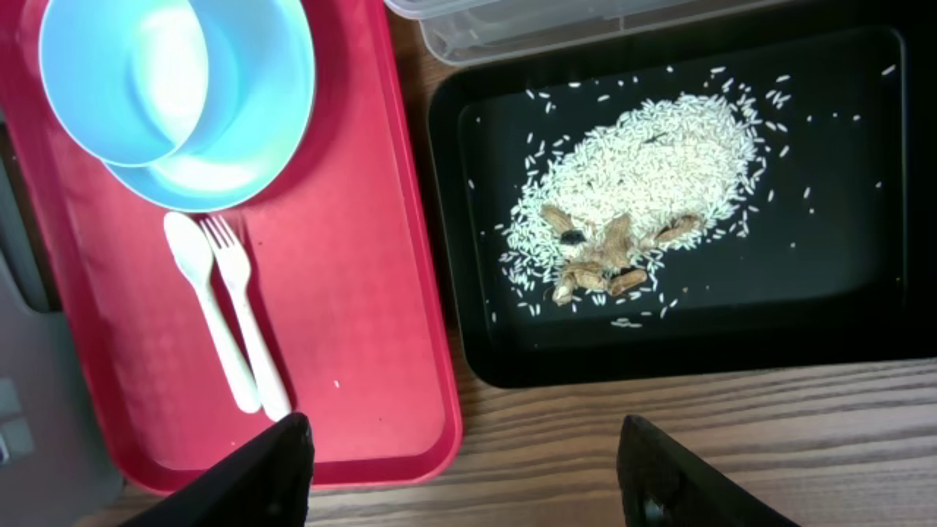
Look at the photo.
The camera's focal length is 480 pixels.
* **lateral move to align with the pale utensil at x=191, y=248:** 20.0 cm to the left
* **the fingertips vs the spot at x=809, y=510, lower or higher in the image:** higher
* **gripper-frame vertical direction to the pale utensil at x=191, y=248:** down
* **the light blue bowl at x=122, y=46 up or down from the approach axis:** up
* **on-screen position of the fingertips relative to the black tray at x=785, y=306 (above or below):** below
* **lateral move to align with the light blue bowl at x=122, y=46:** 23.6 cm to the left
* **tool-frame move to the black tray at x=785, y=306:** 19.4 cm to the right, then 7.2 cm down, then 17.9 cm forward
